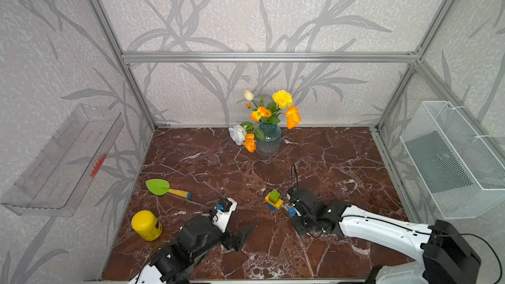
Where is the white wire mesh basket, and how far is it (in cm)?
(468, 189), 61.9 cm
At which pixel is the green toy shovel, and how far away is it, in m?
(157, 187), 1.004 m
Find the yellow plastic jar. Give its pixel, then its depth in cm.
(145, 223), 79.9 cm
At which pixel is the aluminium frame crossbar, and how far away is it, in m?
(124, 58), 0.950 m
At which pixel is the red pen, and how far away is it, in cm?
(97, 166), 68.2 cm
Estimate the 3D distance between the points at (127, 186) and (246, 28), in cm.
83.0
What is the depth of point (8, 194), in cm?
54.3
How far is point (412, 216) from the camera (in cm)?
95.0
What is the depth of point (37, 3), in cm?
61.9
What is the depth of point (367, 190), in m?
1.001
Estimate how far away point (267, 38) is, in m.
0.927
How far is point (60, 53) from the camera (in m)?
0.697
